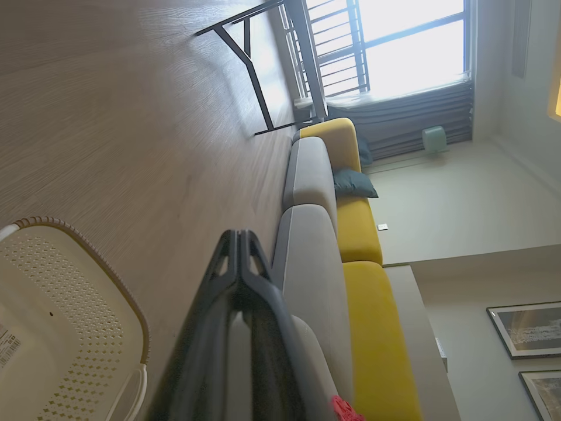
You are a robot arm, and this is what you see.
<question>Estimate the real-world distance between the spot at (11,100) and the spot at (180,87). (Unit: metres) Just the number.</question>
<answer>0.62</answer>
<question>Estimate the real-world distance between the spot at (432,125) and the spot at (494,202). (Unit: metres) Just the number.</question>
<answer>1.19</answer>
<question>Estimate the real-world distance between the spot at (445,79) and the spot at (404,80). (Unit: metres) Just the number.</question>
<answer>0.41</answer>
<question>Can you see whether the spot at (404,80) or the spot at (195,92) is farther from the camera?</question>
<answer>spot at (404,80)</answer>
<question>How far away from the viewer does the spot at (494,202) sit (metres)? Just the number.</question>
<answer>2.64</answer>
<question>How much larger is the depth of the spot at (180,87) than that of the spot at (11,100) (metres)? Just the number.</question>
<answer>0.56</answer>
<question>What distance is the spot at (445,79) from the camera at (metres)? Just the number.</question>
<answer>3.23</answer>
